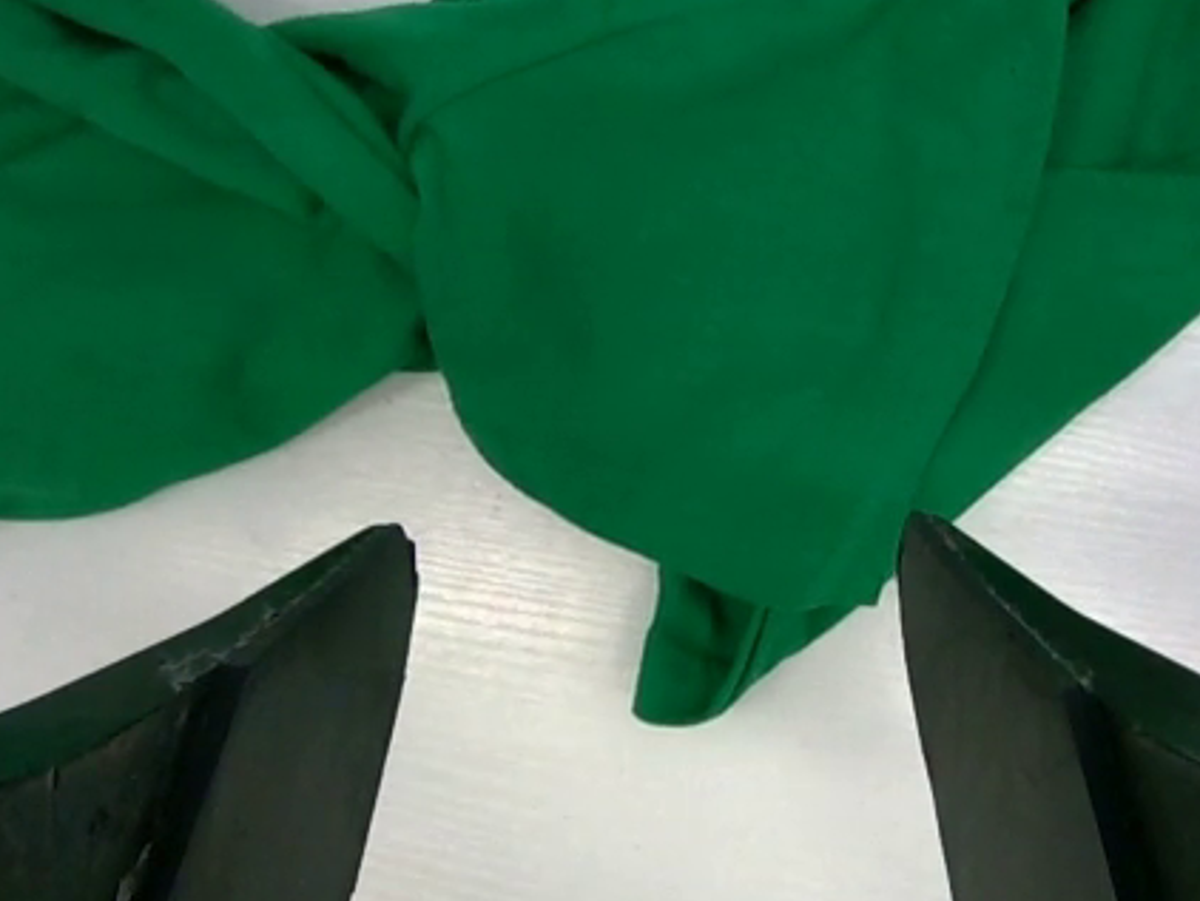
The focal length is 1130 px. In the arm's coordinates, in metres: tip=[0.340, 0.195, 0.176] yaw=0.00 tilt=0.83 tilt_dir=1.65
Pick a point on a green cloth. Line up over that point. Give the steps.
Green cloth: at (837, 140)
Spot straight below the gripper: (721, 448)
Error right in the picture: about 0.028 m
Error up in the picture: about 0.074 m
Picture right, in the arm's axes = (cos(yaw), sin(yaw)) = (cos(0.00), sin(0.00)) = (1.000, 0.000)
Picture up, in the arm's axes = (-sin(yaw), cos(yaw)) = (0.000, 1.000)
Move = error right * picture right + error up * picture up = 0.028 * (1.000, 0.000) + 0.074 * (0.000, 1.000) = (0.028, 0.074) m
New position = tip + move = (0.340, 0.195) + (0.028, 0.074) = (0.368, 0.269) m
Length of the move = sqrt(0.028^2 + 0.074^2) = 0.079 m
Lined up to begin with (within 0.02 m)? 0.079 >= 0.02, so no
